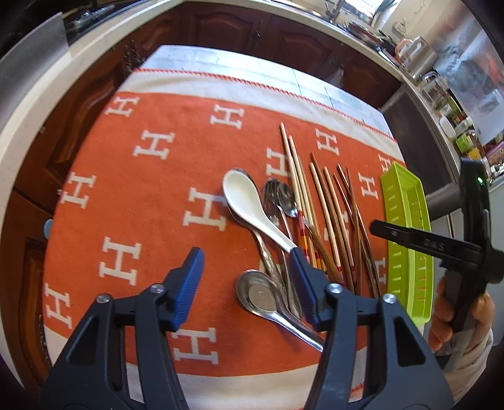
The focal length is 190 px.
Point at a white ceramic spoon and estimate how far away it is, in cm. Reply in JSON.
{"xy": [240, 191], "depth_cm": 19.9}
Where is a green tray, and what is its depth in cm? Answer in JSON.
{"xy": [401, 202], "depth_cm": 25.6}
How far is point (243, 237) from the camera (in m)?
0.206
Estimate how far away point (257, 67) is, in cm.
35.5
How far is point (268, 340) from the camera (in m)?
0.167
